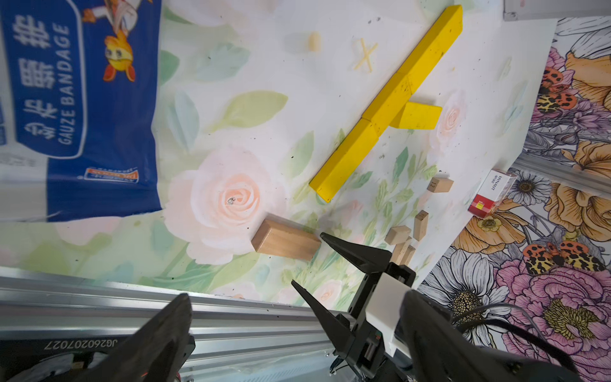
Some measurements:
In the wrist camera image, pointing straight at the blue sachet at <82, 109> requires the gripper to move up.
From the hand's current position, the blue sachet at <82, 109> is to the left.
The approach-axis offset between the TCP and the blue sachet at <82, 109> is 31 mm.
